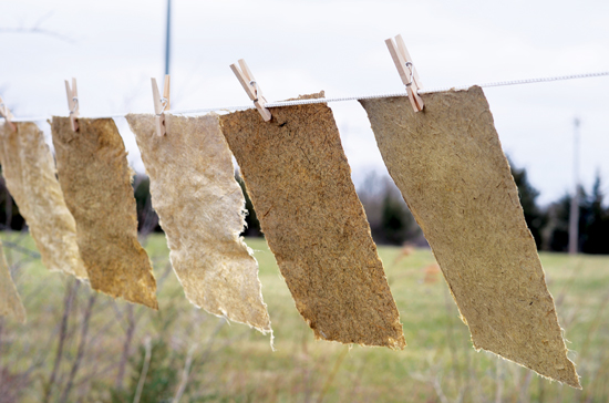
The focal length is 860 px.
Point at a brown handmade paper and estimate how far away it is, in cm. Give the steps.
Position in the image: (473, 224)
Opposite edges: (404, 97), (573, 385)
Size in pixels = sqrt((573 - 404)^2 + (385 - 97)^2) = 334 px
Actual size: about 31.2 cm
Distance from the camera = focal length * actual size / size in pixels = 860 * 31.2 / 334 = 80.3 cm
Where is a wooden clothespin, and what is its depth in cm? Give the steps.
Position in the image: (406, 71)
Opposite edges: (392, 38), (421, 110)
Size in pixels = sqrt((421 - 392)^2 + (110 - 38)^2) = 78 px
Actual size: about 7.2 cm
Distance from the camera = focal length * actual size / size in pixels = 860 * 7.2 / 78 = 79.4 cm
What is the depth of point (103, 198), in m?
1.104
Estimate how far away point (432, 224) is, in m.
0.832
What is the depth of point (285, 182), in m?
0.911
